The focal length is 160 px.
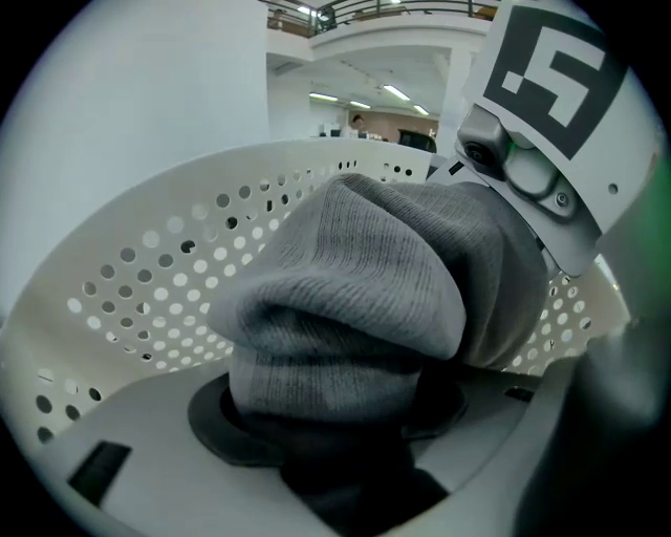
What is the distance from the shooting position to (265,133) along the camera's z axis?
0.903 meters

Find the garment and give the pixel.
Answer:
[355, 294]

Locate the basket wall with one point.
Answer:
(147,284)

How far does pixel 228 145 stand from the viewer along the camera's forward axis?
757mm

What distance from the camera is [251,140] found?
85.1cm

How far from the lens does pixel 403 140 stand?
3.024 ft

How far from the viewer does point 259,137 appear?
34.93 inches

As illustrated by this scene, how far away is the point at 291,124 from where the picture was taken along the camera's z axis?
327.3 cm
